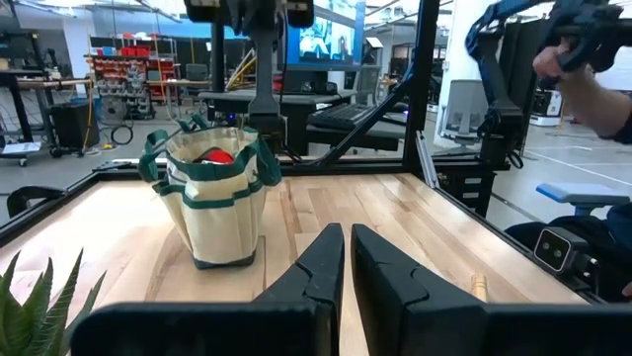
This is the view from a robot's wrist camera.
- Say the depth of the spot at pixel (402, 301). [cm] No need to be exact. Spell it out.
- Six centimetres.
- Is the spot at pixel (237, 309) more than 5 centimetres from where the picture was taken? True or false?
- False.
- how much behind the spot at pixel (112, 317) is the spot at pixel (309, 272)
[cm] No need to be exact. Spell it out.
- Four centimetres.
- Depth estimate for the spot at pixel (154, 325), please. [cm] No need to be exact. Spell it out.
- Four centimetres.
- Distance of the spot at pixel (112, 317) relative to the spot at pixel (525, 317), in cm? No need to be exact. Spell it out.
- Five centimetres.
- The spot at pixel (384, 286) closer than 3 centimetres to the lens? True or false?
- False.
